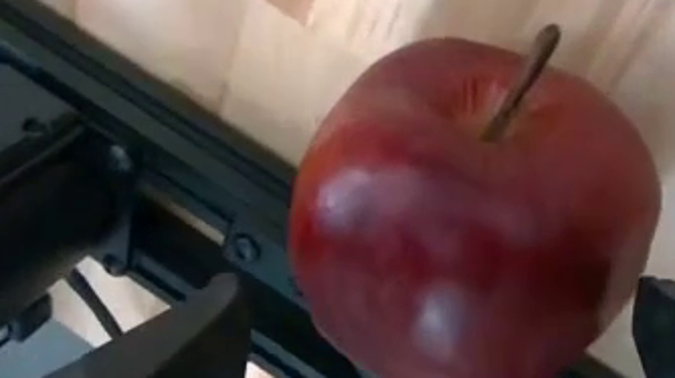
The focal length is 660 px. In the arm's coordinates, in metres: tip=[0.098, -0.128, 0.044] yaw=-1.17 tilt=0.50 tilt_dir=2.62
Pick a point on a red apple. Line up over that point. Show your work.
Red apple: at (471, 225)
Where the gripper would land: (446, 304)
Offset right in the image ≈ 0.001 m
Offset up in the image ≈ 0.013 m
Image right, in the arm's axes = (cos(yaw), sin(yaw)) = (cos(-1.17), sin(-1.17)) = (0.390, -0.921)
Image up, in the arm's axes = (-sin(yaw), cos(yaw)) = (0.921, 0.390)
Move = offset right × image right + offset up × image up = 0.001 × (0.390, -0.921) + 0.013 × (0.921, 0.390) = (0.012, 0.004) m
Goal = tip + move = (0.098, -0.128) + (0.012, 0.004) = (0.110, -0.124) m
Length of the move = √(0.012² + 0.004²) = 0.013 m
Lined up to begin with (within 0.02 m)? 0.013 < 0.02, so yes
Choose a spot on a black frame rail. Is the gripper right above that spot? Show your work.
Black frame rail: at (138, 225)
Where the gripper would land: (446, 304)
Offset right in the image ≈ -0.116 m
Offset up in the image ≈ -0.054 m (as if seen from straight overhead; perspective puts the point's pixel above the landing spot)
Image right, in the arm's axes = (cos(yaw), sin(yaw)) = (cos(-1.17), sin(-1.17)) = (0.390, -0.921)
Image up, in the arm's axes = (-sin(yaw), cos(yaw)) = (0.921, 0.390)
Move = offset right × image right + offset up × image up = -0.116 × (0.390, -0.921) + (-0.054) × (0.921, 0.390) = (-0.095, 0.086) m
Goal = tip + move = (0.098, -0.128) + (-0.095, 0.086) = (0.003, -0.042) m
Length of the move = √((-0.095)² + 0.086²) = 0.128 m
Lined up (within 0.02 m)? 0.128 ≥ 0.02, so no
